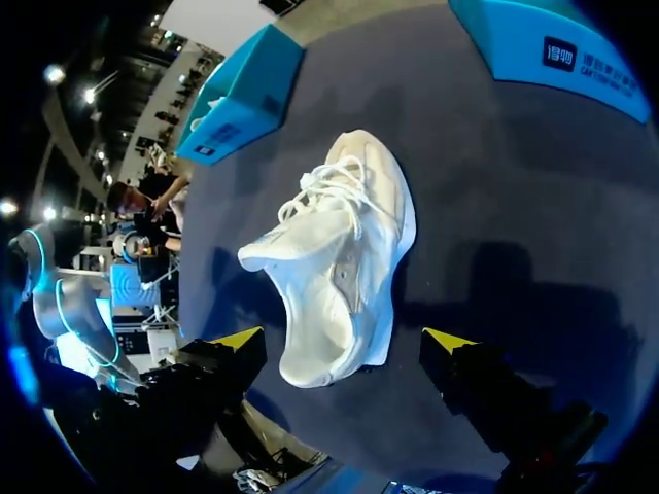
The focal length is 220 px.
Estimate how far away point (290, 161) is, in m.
0.36
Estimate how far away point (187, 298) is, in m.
0.62
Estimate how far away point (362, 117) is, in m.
0.28
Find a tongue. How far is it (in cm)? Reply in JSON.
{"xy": [307, 234], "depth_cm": 14.0}
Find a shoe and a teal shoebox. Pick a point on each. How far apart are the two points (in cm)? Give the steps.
Shoe: at (337, 246), depth: about 15.3 cm
Teal shoebox: at (254, 79), depth: about 30.1 cm
Difference across the image: about 38.2 cm
Depth difference = 30.1 - 15.3 = 14.8 cm
Straight-line distance = sqrt(difference across the image^2 + depth difference^2) = sqrt(38.2^2 + 14.8^2) = 41.0 cm
